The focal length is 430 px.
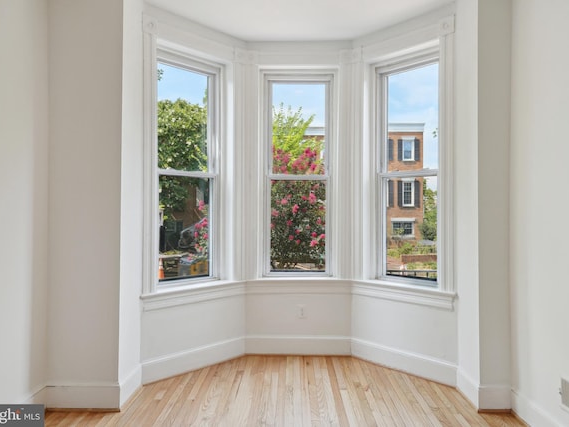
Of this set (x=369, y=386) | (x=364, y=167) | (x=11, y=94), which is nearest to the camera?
(x=11, y=94)

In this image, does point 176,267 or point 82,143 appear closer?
point 82,143

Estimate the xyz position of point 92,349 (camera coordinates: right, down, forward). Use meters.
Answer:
(-1.22, 0.87, 2.77)

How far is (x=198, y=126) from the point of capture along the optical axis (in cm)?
367

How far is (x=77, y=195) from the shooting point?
9.10 feet

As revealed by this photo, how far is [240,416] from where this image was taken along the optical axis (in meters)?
2.66

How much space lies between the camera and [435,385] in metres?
3.12

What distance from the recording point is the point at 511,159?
2684 millimetres

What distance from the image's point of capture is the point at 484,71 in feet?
8.91

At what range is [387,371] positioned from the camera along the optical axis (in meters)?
3.40

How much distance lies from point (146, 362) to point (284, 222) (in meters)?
1.62

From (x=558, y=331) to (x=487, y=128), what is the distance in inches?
50.1

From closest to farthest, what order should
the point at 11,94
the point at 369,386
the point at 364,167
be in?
the point at 11,94, the point at 369,386, the point at 364,167

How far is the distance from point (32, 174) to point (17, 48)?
2.34 feet

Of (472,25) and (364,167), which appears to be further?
(364,167)

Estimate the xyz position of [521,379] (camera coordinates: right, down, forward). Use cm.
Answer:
(145, 102, 259)

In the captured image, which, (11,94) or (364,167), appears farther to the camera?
(364,167)

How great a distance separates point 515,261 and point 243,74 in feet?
8.57

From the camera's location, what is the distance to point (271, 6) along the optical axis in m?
3.15

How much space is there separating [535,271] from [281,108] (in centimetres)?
248

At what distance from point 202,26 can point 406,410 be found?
10.6 feet

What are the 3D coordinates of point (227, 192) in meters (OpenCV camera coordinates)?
(-0.50, -0.18, 3.77)

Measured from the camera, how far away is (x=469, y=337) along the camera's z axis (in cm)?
286
